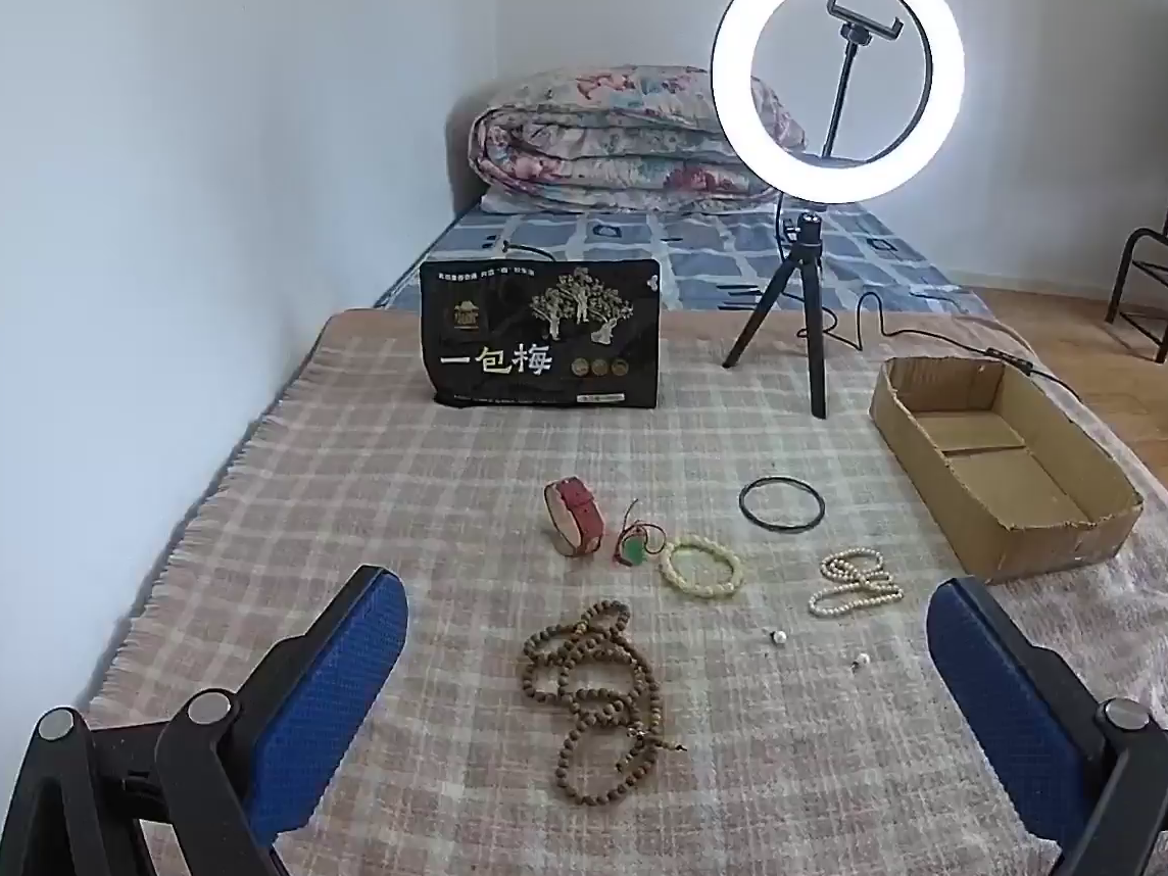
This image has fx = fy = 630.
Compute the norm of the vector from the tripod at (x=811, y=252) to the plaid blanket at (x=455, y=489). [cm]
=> 41.3 cm
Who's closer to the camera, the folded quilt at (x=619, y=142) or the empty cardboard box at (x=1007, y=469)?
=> The empty cardboard box
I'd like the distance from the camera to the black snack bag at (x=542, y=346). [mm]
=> 608 mm
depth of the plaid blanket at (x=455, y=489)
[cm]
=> 50.7 cm
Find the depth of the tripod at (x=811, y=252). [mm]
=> 621 mm
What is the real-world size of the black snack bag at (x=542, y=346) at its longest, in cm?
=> 23.7 cm
